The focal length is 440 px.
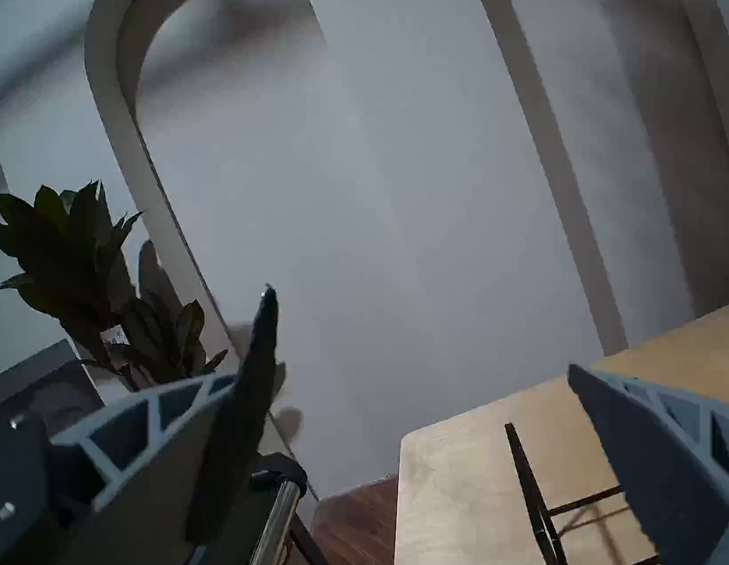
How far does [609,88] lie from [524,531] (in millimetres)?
1543

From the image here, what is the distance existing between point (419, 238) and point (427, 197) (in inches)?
5.40

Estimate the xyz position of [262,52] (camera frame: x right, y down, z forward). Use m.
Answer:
(-0.379, -0.809, 1.484)

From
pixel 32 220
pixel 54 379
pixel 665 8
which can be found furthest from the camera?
pixel 665 8

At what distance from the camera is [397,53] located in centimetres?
126.6

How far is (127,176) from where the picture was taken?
146.1 cm

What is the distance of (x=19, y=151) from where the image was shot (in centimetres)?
146.9

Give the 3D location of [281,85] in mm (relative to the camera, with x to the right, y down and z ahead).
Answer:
(-308, -696, 1504)

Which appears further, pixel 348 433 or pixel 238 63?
pixel 348 433

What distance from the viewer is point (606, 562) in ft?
1.067

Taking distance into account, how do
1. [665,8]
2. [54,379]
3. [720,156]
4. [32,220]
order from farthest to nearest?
[720,156] → [665,8] → [32,220] → [54,379]

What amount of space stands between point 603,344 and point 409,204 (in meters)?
0.969

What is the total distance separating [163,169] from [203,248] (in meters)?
0.330

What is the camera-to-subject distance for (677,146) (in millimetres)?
1387

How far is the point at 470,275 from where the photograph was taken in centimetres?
140.9

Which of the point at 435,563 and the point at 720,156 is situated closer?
the point at 435,563

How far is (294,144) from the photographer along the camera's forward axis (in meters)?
1.549

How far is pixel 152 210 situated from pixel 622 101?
1.740m

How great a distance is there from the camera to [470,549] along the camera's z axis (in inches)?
16.25

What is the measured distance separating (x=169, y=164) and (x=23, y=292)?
667 millimetres

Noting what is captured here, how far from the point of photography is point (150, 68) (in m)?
1.541

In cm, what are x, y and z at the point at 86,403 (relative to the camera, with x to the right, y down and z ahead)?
(-27.6, 12.1, 42.5)

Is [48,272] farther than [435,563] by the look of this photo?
Yes
